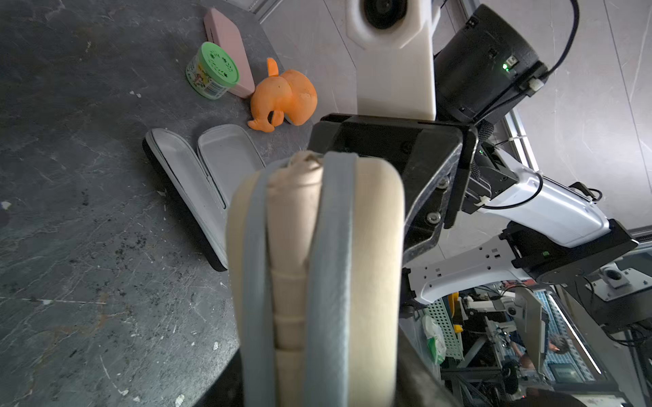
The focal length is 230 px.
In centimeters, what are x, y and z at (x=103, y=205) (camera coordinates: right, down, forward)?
(-22.1, 1.0, 22.7)

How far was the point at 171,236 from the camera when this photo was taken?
0.269 metres

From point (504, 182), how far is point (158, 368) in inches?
14.98

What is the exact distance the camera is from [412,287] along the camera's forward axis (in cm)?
48.0

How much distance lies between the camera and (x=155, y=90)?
1.040 feet

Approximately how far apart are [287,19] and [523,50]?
719mm

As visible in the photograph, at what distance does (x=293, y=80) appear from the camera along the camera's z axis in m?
0.530

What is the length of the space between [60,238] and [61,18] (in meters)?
0.237

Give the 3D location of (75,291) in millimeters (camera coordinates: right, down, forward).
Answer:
(-211, 77, 193)

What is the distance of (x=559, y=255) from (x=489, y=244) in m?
0.091

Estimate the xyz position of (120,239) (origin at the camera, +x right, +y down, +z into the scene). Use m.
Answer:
(-0.206, 0.043, 0.229)

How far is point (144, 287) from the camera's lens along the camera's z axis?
0.763ft

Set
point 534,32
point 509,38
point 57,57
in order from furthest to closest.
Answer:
point 534,32 > point 57,57 > point 509,38

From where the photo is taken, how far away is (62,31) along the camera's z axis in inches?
9.86

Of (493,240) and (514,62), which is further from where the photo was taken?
(493,240)

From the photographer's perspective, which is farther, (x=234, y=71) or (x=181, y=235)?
(x=234, y=71)

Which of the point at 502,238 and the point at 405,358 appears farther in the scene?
the point at 502,238

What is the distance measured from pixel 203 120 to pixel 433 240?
379 mm

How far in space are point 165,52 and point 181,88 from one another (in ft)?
0.192

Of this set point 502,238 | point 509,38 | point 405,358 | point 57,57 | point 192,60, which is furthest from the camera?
point 502,238

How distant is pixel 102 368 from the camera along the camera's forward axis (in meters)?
0.191

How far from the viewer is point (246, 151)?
0.384 meters

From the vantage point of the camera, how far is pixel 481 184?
0.213m
